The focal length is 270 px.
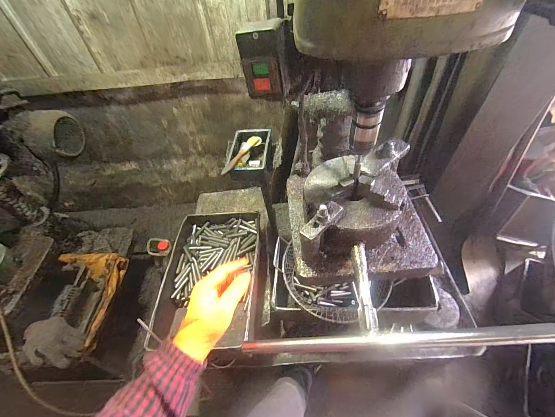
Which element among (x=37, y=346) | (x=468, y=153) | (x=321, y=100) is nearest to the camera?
(x=321, y=100)

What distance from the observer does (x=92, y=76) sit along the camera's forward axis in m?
1.207

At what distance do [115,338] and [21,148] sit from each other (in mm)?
1146

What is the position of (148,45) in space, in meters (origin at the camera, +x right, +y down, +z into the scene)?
(-0.538, -0.677, 1.111)

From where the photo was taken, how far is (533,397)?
1014 millimetres

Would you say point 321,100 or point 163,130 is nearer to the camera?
point 321,100

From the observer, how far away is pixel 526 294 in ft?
4.045

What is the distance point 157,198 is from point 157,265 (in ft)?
2.408

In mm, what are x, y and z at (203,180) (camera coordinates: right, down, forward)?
(-500, -193, 1810)

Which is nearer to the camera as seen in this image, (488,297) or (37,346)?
(37,346)

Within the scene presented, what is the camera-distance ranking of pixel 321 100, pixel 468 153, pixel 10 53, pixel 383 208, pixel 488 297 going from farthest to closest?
1. pixel 488 297
2. pixel 10 53
3. pixel 468 153
4. pixel 321 100
5. pixel 383 208

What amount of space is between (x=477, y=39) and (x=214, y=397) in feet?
4.482

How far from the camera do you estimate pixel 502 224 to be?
4.397 feet

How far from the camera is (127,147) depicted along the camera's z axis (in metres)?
1.579

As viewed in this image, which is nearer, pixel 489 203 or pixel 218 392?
pixel 218 392

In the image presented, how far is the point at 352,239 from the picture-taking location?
0.495m

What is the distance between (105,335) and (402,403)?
5.065ft

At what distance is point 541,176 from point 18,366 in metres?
2.507

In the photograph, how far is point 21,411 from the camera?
1308 millimetres

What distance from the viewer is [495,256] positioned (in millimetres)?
1465

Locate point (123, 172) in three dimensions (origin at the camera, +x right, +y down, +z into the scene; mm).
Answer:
(-1000, -230, 1730)

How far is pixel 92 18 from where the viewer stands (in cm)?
102.6

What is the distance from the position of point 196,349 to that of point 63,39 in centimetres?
133.7
